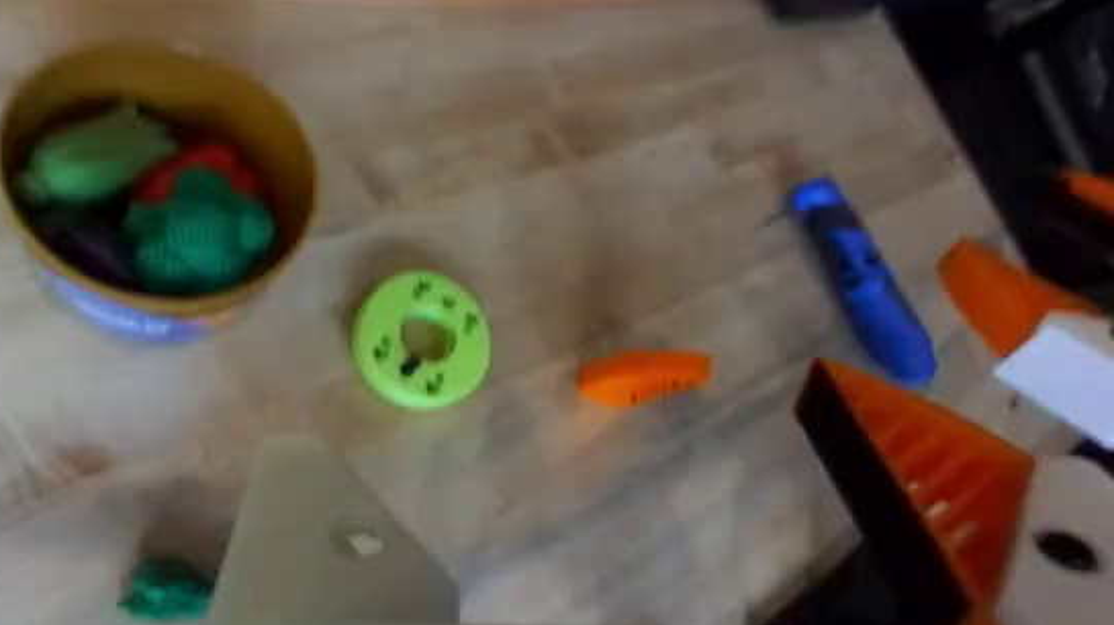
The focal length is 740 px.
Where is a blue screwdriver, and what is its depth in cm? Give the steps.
Location: (863, 280)
Endpoints: (803, 184), (922, 389)
Size in the image = √((922 − 803)² + (389 − 184)²) = 237 px
Physical size ≈ 21.9 cm
Depth = focal length × physical size ÷ size in the image = 740 × 21.9 ÷ 237 = 68.4 cm
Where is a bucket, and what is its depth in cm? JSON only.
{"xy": [154, 182], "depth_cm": 37.4}
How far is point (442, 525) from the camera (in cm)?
46.8
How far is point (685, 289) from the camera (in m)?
0.624
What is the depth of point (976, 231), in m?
0.854
